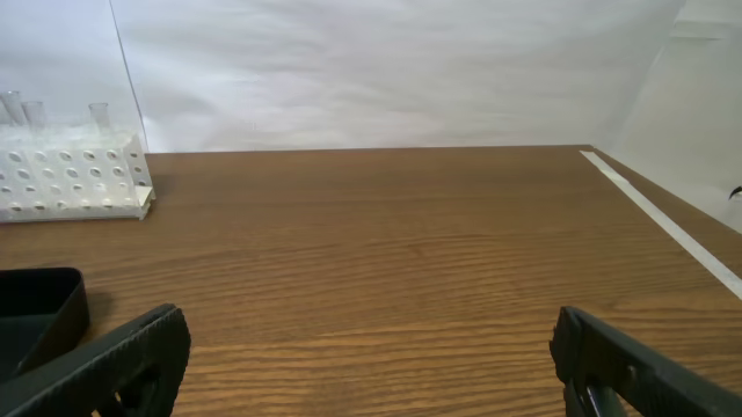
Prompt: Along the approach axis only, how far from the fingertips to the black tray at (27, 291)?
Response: 6.1 inches

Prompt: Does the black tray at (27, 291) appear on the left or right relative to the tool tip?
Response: Left

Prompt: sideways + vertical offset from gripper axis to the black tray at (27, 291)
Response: 10.8 inches to the left; 4.9 inches down

